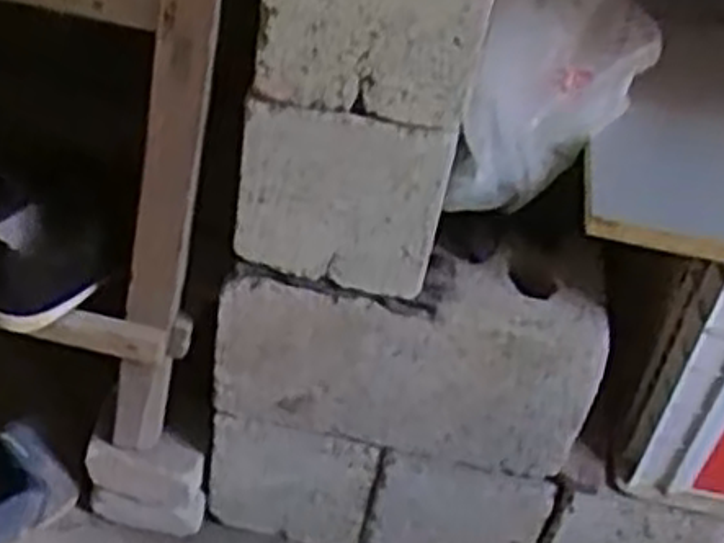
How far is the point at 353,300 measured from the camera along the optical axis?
0.938 meters

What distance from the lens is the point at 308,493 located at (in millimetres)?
1074

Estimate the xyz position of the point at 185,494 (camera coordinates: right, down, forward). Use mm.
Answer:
(-173, 219, 1057)

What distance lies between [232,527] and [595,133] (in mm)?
518

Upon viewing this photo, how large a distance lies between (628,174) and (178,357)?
0.430 meters

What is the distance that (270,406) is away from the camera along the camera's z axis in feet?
3.284

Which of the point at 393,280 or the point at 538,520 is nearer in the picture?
the point at 393,280

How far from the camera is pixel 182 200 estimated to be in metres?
0.914

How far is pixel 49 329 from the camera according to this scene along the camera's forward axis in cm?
94.3

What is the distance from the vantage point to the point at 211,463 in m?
1.067

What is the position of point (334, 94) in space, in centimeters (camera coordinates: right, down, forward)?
(-2.2, -13.1, 82.6)

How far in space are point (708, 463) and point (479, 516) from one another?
208 mm

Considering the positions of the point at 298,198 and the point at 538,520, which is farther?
the point at 538,520

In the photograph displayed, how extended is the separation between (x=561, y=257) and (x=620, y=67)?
0.182 metres

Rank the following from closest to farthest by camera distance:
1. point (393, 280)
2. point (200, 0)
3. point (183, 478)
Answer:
point (200, 0) < point (393, 280) < point (183, 478)

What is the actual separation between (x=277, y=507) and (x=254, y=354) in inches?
7.25

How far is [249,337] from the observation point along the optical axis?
0.990 metres

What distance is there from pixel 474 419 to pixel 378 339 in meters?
0.124

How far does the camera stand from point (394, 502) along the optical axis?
104.9 cm

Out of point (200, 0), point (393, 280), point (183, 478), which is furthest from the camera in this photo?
point (183, 478)

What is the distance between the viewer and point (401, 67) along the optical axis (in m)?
0.821

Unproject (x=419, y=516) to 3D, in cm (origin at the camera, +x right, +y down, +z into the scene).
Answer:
(5.4, 23.6, 106.4)
